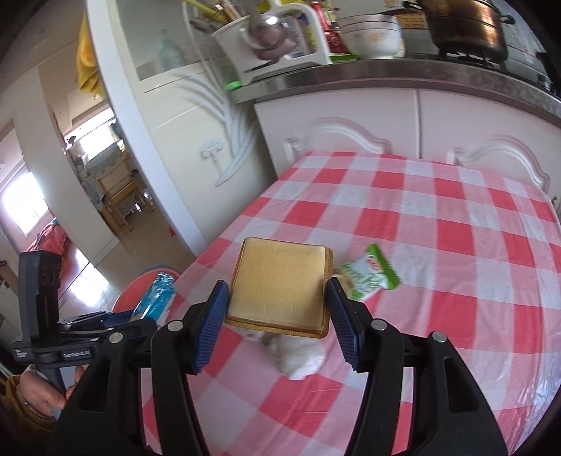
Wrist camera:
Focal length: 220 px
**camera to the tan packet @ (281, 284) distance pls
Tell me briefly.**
That's 122 millimetres.

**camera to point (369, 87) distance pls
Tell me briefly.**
That's 320 millimetres.

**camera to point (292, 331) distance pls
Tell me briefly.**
That's 106 millimetres.

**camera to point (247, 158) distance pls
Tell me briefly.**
That's 641 millimetres.

